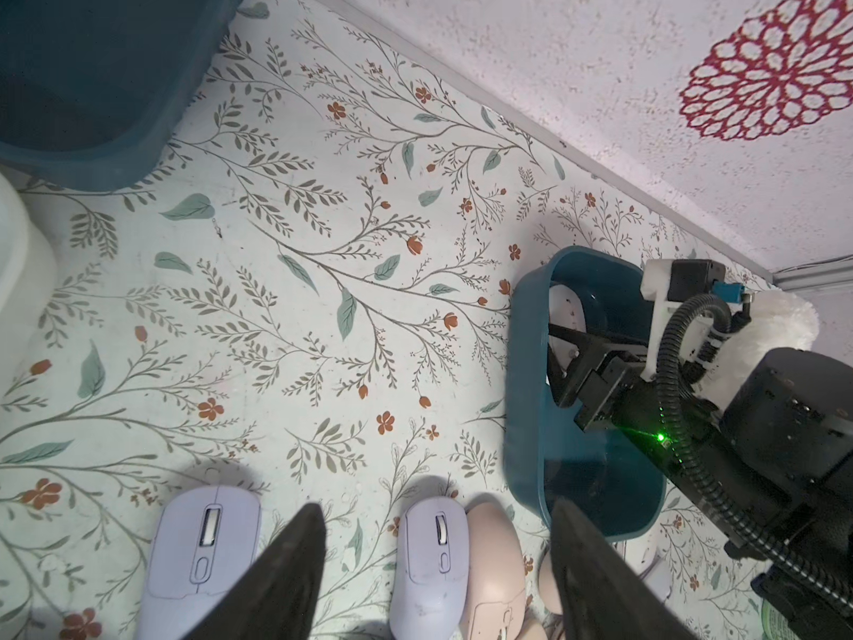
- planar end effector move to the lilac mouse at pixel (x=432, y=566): Left: 0.3 inches, down: 7.4 inches.
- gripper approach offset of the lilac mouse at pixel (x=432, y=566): 3.9 inches.
